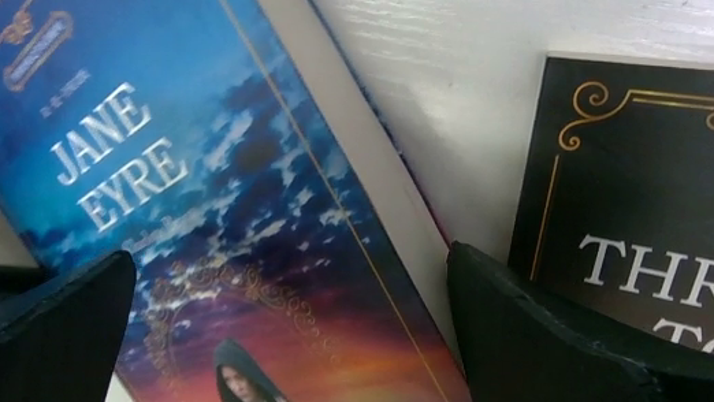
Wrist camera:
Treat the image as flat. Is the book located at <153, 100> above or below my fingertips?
Above
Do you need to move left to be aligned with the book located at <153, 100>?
Yes
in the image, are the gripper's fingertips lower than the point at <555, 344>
No
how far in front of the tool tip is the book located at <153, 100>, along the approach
3.4 cm
